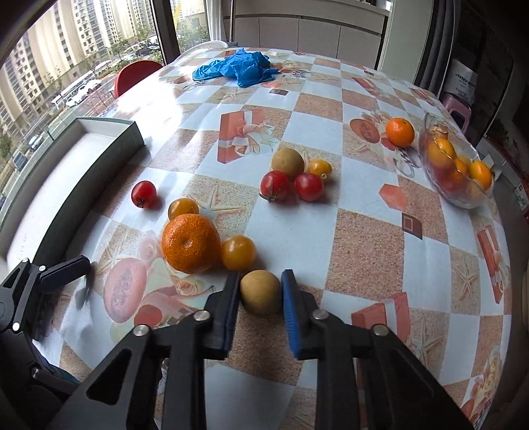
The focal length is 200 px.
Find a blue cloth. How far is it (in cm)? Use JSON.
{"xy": [248, 67], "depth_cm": 25.3}
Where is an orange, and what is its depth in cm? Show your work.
Location: (190, 237)
Edge pixels: (177, 216), (203, 271)
Span in pixels = √((203 − 177)² + (271 − 216)²) = 61 px
Actual span ≈ 3.6 cm
Distance from the camera = focal length × actual span / span in pixels = 200 × 3.6 / 61 = 11.8 cm
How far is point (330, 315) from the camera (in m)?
0.08
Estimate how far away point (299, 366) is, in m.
0.10
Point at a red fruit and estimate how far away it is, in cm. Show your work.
Location: (307, 184)
Edge pixels: (304, 172), (314, 200)
Span in pixels = √((314 − 304)² + (200 − 172)²) = 30 px
Actual span ≈ 2.2 cm
Distance from the camera = focal length × actual span / span in pixels = 200 × 2.2 / 30 = 14.7 cm
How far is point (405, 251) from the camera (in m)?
0.13
